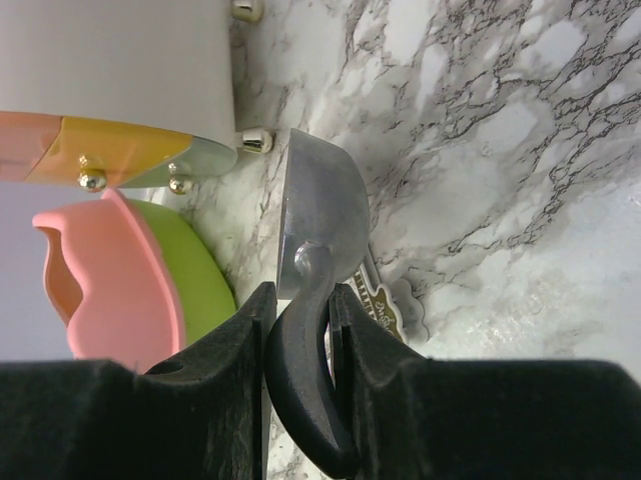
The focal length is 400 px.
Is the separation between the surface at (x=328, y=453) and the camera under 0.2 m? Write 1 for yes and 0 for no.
1
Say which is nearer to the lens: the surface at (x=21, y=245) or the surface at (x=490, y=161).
the surface at (x=490, y=161)
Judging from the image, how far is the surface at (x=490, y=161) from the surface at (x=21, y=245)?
0.671 m
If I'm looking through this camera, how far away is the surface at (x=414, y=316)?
0.267 m
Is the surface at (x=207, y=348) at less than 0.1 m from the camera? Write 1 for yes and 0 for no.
1
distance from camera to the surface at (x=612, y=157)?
0.182 m
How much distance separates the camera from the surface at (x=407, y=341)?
0.252 m
